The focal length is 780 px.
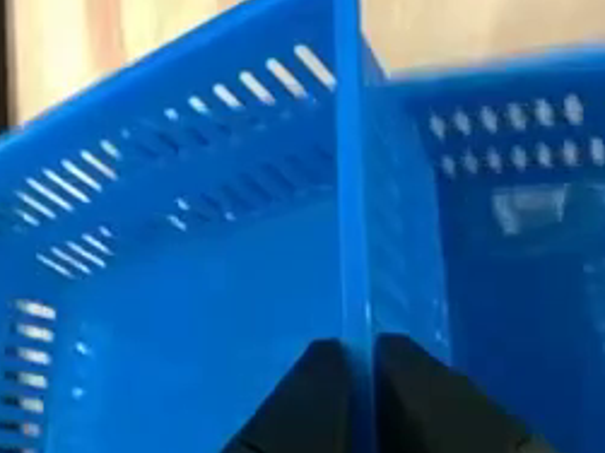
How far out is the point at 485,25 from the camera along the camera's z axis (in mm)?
249

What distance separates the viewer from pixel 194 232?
0.20 metres

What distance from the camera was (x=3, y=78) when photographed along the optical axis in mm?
455

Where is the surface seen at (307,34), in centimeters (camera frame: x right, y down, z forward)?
(0.1, -3.8, 15.7)

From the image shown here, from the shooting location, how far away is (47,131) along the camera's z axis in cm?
18.7

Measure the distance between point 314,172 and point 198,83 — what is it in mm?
34

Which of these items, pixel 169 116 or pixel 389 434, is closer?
pixel 389 434

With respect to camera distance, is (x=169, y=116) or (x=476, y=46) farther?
(x=476, y=46)

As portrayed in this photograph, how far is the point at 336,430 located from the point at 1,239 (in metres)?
0.17

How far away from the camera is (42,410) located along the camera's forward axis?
0.21m

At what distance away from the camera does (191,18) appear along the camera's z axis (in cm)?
38.8

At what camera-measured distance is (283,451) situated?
0.234 ft

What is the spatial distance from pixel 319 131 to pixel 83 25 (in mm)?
302

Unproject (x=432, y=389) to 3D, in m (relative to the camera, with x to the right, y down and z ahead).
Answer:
(0.014, 0.018, 0.087)

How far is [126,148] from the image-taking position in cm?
18.8

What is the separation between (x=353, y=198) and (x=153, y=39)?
313mm

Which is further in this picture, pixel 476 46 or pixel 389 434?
pixel 476 46
